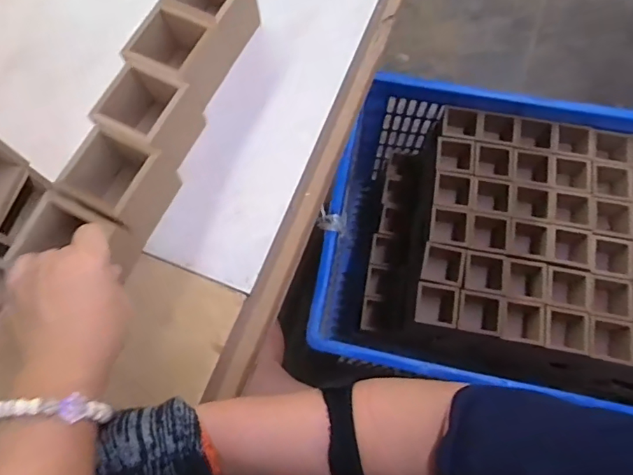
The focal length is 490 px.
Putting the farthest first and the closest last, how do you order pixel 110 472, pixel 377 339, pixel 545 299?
pixel 377 339
pixel 545 299
pixel 110 472

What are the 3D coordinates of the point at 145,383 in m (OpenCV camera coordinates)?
(-0.127, 0.108, 0.363)

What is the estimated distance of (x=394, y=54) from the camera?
120.2 centimetres

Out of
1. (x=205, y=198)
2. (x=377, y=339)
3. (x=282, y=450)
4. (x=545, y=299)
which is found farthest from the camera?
(x=377, y=339)

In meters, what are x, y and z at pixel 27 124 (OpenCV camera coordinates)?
(-0.254, -0.100, 0.417)

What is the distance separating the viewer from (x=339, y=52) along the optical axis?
1.502 ft

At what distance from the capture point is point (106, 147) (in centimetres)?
38.3

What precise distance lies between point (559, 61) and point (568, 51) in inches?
1.19

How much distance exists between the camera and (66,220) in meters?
0.345

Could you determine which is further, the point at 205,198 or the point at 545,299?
the point at 545,299

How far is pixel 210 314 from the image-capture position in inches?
15.44

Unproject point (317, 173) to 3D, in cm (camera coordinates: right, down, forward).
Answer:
(0.1, -5.8, 43.7)

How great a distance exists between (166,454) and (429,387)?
18.5 centimetres

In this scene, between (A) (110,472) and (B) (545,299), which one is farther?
(B) (545,299)

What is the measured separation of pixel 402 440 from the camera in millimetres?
334

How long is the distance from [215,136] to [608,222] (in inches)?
26.08

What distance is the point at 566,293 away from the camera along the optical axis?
783 millimetres

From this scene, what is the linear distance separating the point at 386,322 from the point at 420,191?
0.287 m

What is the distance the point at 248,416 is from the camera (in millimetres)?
344

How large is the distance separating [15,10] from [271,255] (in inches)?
14.62

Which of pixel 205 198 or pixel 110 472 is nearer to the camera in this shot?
pixel 110 472

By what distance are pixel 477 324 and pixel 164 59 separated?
588mm

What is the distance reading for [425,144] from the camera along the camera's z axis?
971 millimetres
